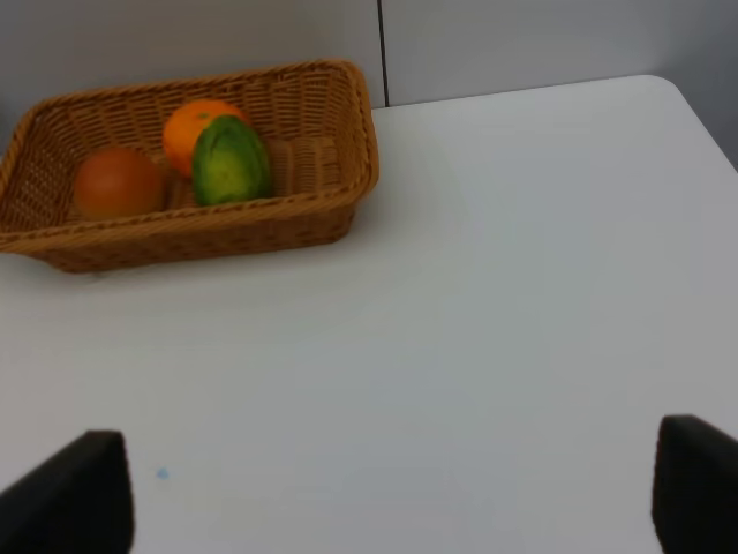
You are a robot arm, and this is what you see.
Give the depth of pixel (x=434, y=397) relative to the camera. 0.447 meters.
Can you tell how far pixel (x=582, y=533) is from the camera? 0.378 meters.
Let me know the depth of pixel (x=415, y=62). 0.652 meters.
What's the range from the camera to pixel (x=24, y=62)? 0.625 meters.
